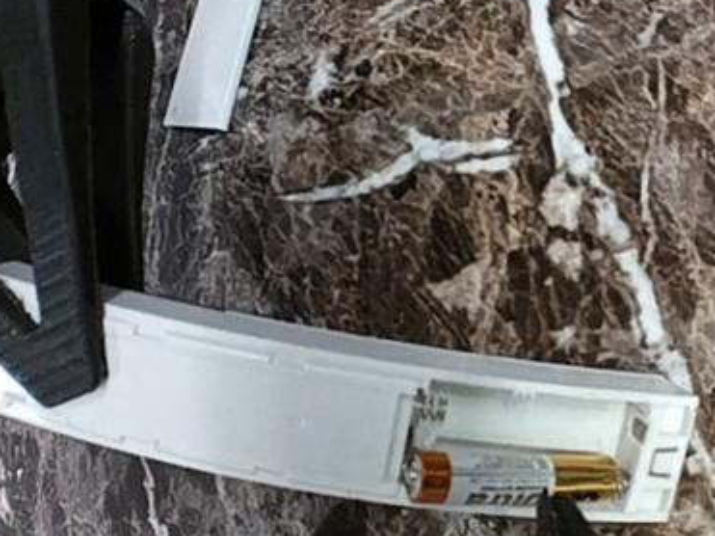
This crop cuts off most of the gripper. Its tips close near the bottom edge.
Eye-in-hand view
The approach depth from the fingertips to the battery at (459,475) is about 1.8 cm.
